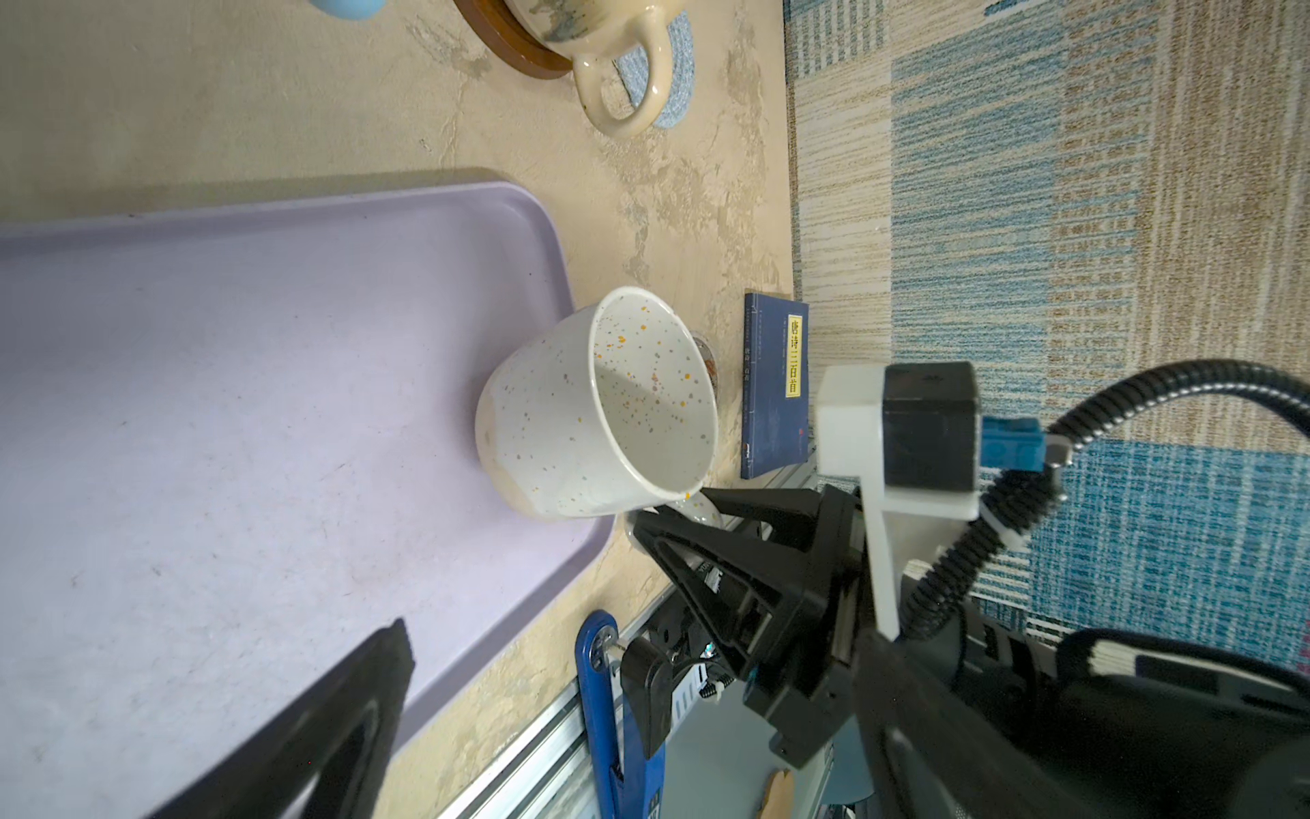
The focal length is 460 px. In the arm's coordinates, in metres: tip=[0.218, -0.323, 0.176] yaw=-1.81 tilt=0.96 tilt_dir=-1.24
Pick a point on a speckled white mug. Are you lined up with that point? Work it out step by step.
Speckled white mug: at (598, 416)
Spot straight below the gripper: (336, 522)
Error right in the picture ≈ 0.054 m
Error up in the picture ≈ 0.043 m
Picture right, in the arm's axes = (cos(yaw), sin(yaw)) = (cos(-1.81), sin(-1.81)) = (-0.237, -0.972)
Picture up, in the arm's axes = (-sin(yaw), cos(yaw)) = (0.972, -0.237)
Move = error right × picture right + error up × picture up = 0.054 × (-0.237, -0.972) + 0.043 × (0.972, -0.237) = (0.029, -0.063) m
Goal = tip + move = (0.218, -0.323) + (0.029, -0.063) = (0.247, -0.386) m
Distance to move = √(0.029² + (-0.063)²) = 0.069 m
Lined up (within 0.02 m)? 0.069 ≥ 0.02, so no
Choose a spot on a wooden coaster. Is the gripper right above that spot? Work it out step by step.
Wooden coaster: at (512, 44)
Spot straight below the gripper: (336, 522)
Error right in the picture ≈ 0.076 m
Error up in the picture ≈ 0.223 m
Picture right, in the arm's axes = (cos(yaw), sin(yaw)) = (cos(-1.81), sin(-1.81)) = (-0.237, -0.972)
Picture up, in the arm's axes = (-sin(yaw), cos(yaw)) = (0.972, -0.237)
Move = error right × picture right + error up × picture up = 0.076 × (-0.237, -0.972) + 0.223 × (0.972, -0.237) = (0.199, -0.127) m
Goal = tip + move = (0.218, -0.323) + (0.199, -0.127) = (0.417, -0.450) m
Distance to move = √(0.199² + (-0.127)²) = 0.236 m
Lined up (within 0.02 m)? 0.236 ≥ 0.02, so no
